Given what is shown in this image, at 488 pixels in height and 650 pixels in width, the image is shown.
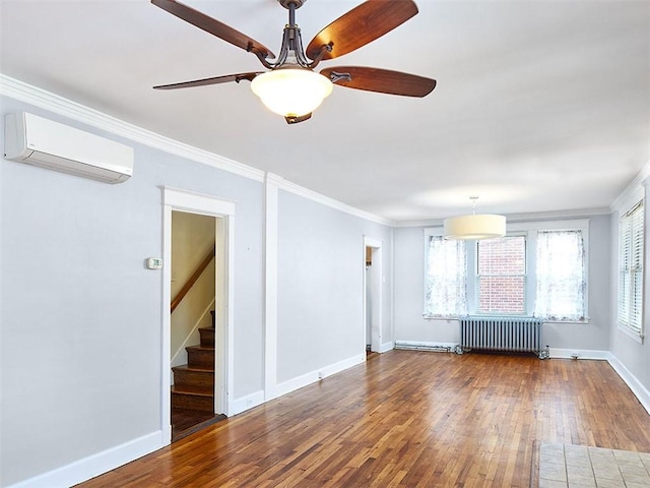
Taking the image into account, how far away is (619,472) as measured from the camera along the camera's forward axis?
3.33 m

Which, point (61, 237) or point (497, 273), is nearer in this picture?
point (61, 237)

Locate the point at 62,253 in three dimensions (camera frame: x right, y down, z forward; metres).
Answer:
(-1.75, 0.06, 3.25)

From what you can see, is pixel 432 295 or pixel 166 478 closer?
pixel 166 478

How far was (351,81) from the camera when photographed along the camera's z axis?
6.35 feet

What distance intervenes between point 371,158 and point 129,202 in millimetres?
2239

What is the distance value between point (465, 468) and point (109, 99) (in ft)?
11.8

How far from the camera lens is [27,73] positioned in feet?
9.26

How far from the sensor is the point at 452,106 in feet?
10.8

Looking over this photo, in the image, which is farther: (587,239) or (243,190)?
(587,239)

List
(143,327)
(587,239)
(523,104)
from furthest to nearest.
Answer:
(587,239) → (143,327) → (523,104)

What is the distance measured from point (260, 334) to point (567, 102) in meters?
3.70

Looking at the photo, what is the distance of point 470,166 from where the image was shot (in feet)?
16.5

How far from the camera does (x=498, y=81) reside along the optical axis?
2861 mm

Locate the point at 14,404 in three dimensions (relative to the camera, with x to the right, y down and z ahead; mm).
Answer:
(-1865, 962, 2920)

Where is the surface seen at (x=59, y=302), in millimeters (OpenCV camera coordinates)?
(-1757, 386, 3213)

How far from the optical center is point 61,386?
3.21m

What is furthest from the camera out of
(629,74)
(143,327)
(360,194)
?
(360,194)

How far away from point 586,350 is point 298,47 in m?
8.30

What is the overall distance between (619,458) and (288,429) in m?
2.66

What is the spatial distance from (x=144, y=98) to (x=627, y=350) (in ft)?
21.9

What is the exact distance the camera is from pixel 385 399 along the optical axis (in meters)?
5.62

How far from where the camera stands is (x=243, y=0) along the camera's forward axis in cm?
204
